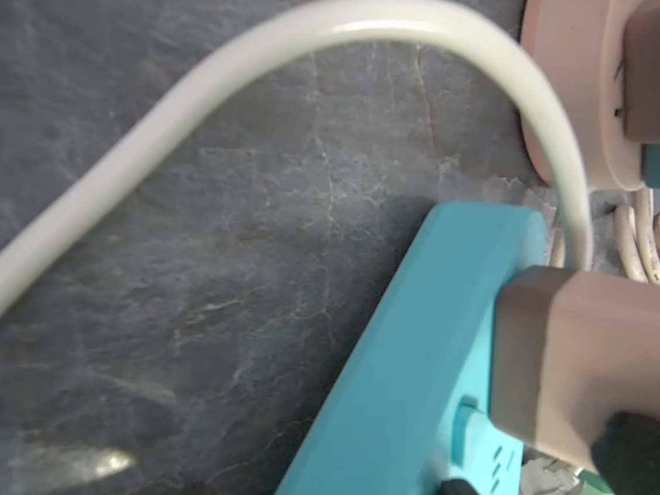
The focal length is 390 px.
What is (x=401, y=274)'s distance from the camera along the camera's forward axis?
4.48 inches

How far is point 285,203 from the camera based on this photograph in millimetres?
101

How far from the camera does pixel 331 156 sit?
0.108 meters

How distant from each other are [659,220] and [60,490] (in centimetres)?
32.2

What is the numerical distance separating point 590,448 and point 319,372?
70 mm

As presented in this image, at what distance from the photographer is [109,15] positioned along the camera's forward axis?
73 millimetres

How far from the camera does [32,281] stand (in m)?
0.070

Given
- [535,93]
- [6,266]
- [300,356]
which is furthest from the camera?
[300,356]

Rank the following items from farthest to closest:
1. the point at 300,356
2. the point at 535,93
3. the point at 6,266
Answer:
1. the point at 300,356
2. the point at 535,93
3. the point at 6,266

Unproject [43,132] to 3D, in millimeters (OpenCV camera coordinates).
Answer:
(-51, -19, 69)

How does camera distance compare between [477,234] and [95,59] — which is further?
[477,234]

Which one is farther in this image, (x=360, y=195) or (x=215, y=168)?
(x=360, y=195)

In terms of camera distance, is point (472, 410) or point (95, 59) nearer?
point (95, 59)

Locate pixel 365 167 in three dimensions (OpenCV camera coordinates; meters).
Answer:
(0.010, -0.021, 0.115)

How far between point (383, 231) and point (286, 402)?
5.6 centimetres

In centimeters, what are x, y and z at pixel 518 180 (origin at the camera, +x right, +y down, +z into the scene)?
(7.6, -2.5, 16.4)

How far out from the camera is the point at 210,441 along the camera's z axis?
9.8cm

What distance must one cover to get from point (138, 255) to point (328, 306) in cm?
5.4

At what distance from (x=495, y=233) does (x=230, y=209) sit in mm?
73

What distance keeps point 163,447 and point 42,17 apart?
0.279ft

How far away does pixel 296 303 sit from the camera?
0.108m

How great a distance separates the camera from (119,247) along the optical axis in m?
0.079

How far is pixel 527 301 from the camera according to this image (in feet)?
0.331
